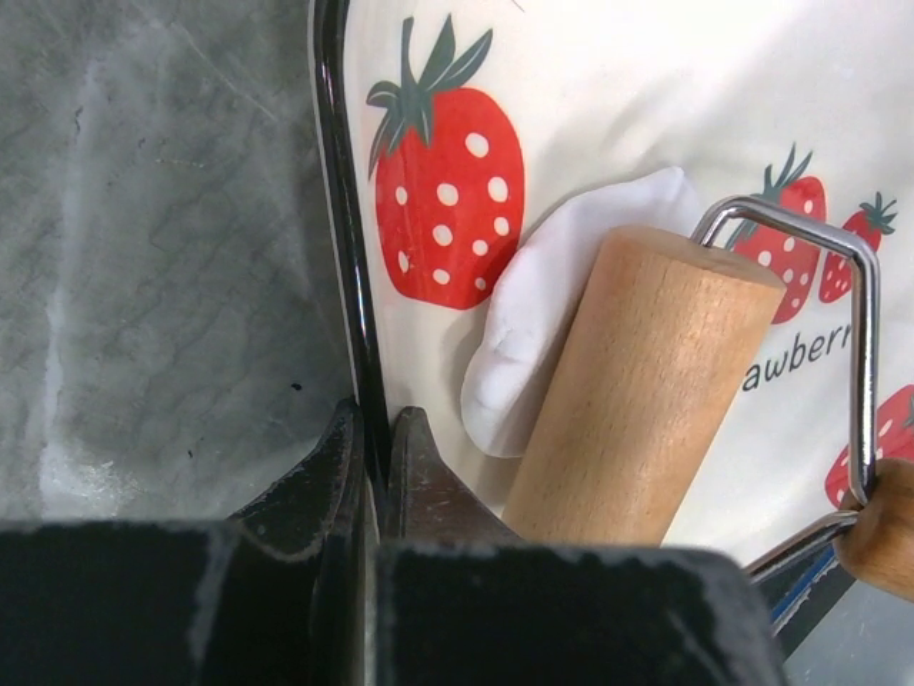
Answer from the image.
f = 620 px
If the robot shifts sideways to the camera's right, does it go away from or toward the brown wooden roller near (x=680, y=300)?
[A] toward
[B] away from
A

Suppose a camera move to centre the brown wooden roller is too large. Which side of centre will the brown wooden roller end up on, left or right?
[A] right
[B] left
B

